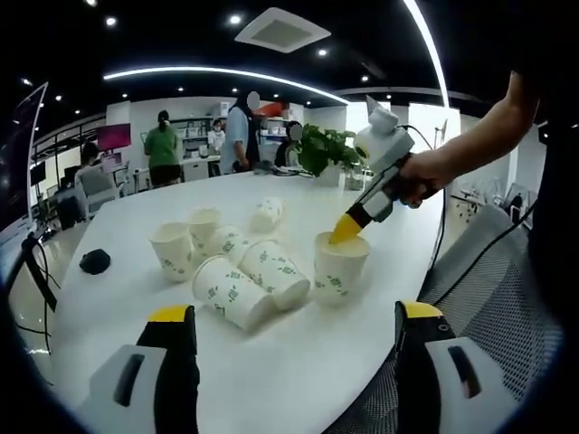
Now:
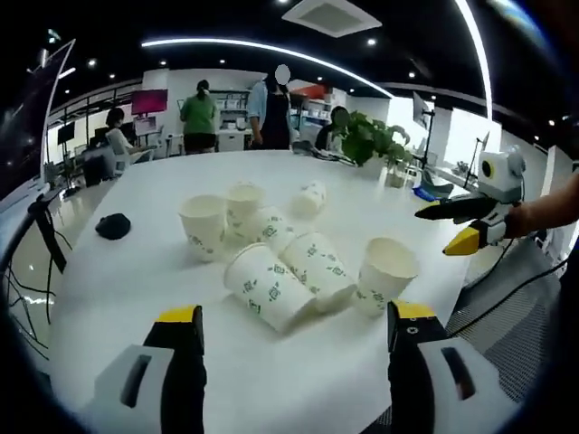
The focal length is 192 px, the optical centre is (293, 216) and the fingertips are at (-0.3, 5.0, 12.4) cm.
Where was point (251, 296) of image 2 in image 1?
[215, 300]
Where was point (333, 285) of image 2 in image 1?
[285, 282]
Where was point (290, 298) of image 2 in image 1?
[248, 298]
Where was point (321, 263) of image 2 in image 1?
[273, 265]
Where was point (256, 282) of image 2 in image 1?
[217, 288]
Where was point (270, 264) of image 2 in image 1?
[227, 271]
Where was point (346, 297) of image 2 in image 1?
[304, 291]
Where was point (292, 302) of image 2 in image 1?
[249, 300]
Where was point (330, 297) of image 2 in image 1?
[284, 293]
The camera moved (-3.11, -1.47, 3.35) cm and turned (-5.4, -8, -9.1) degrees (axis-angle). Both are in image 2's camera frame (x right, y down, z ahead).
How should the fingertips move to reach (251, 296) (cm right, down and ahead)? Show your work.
Match in image 1: (215, 300)
Lens distortion: too large to triangulate
Depth by eye: about 17.3 cm
Right of the camera: about -4.1 cm
Down from the camera: about 7.7 cm
From the fingertips = (right, down, depth) - fingertips = (-4.1, 7.7, 17.3) - (-0.3, 5.0, 12.4) = (-3.8, 2.7, 4.9) cm
Between the fingers? no
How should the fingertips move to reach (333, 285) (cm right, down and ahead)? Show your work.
Match in image 1: (285, 282)
Lens distortion: too large to triangulate
Depth by eye: about 19.1 cm
Right of the camera: about 4.2 cm
Down from the camera: about 7.2 cm
From the fingertips = (right, down, depth) - fingertips = (4.2, 7.2, 19.1) - (-0.3, 5.0, 12.4) = (4.5, 2.2, 6.7) cm
Between the fingers? no
